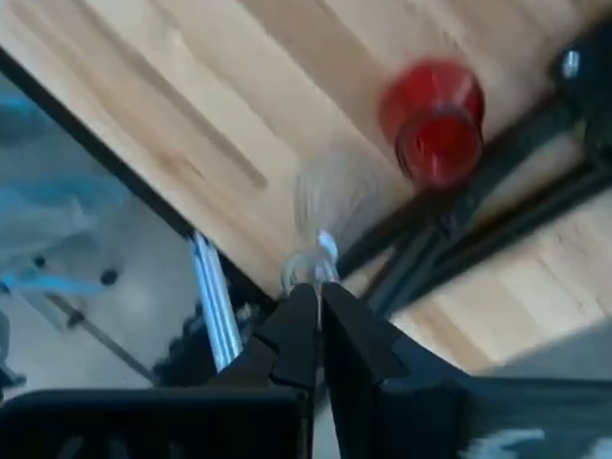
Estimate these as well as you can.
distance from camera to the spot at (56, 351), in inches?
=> 76.8
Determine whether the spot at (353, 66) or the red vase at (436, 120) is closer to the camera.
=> red vase at (436, 120)
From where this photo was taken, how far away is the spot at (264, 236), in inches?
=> 15.6
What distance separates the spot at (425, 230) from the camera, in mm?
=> 283
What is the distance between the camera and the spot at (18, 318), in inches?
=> 74.5
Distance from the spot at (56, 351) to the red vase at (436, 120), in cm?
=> 226.0
